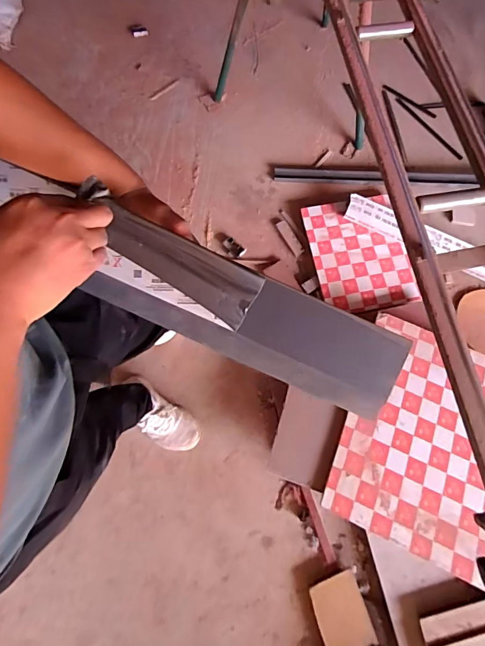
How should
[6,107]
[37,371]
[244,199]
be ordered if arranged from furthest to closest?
[244,199], [37,371], [6,107]

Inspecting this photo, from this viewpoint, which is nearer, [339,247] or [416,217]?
[416,217]

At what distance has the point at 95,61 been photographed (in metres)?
1.694

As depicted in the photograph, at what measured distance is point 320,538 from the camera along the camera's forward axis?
4.352 feet

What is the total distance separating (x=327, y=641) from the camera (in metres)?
1.270

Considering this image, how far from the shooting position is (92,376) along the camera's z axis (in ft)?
2.046

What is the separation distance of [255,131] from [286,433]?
118.4 cm

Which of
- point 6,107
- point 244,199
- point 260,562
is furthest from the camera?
point 244,199

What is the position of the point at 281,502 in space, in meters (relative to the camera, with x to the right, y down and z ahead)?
(0.122, 0.467, 1.343)

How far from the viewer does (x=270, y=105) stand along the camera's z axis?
1.564 m

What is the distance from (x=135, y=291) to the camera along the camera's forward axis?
0.452 metres

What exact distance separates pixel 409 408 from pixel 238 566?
63.9 centimetres

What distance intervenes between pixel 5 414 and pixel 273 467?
3.494 feet

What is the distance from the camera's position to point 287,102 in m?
1.546

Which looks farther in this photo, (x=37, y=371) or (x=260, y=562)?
(x=260, y=562)

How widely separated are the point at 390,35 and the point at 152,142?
3.631 ft

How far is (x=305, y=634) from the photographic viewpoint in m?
1.288

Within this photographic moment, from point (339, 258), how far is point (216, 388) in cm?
60.4

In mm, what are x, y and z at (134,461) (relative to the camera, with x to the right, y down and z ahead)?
(-311, 353, 1363)

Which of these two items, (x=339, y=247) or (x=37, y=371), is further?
(x=339, y=247)

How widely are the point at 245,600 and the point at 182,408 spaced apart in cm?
50.5

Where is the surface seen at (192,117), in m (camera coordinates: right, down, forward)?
(-0.233, -0.949, 1.620)

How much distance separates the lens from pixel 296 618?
129.8cm
